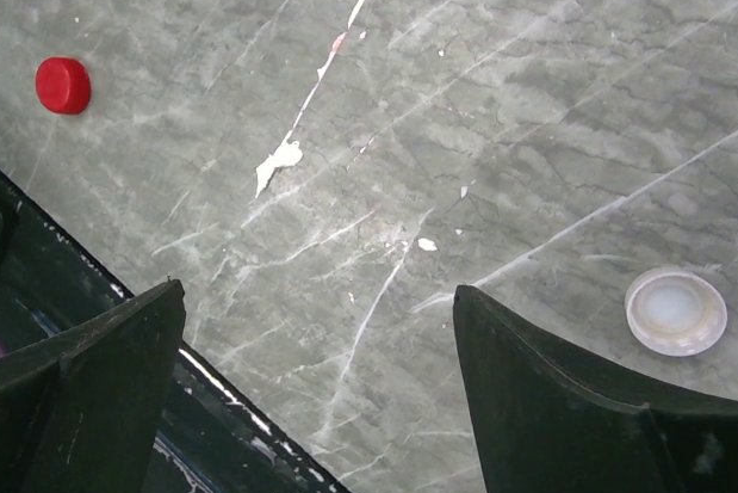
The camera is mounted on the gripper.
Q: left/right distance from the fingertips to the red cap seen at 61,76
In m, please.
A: The lateral move that lines the hand up with the red cap seen at 61,76 is 0.150 m left.
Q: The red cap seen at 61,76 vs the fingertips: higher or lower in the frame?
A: In the frame, the red cap seen at 61,76 appears higher than the fingertips.
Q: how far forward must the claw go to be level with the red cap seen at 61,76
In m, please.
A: Along where the gripper points, the separation between its tips and the red cap seen at 61,76 is 0.170 m.
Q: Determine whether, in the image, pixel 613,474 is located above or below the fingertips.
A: In the image, pixel 613,474 is below the fingertips.
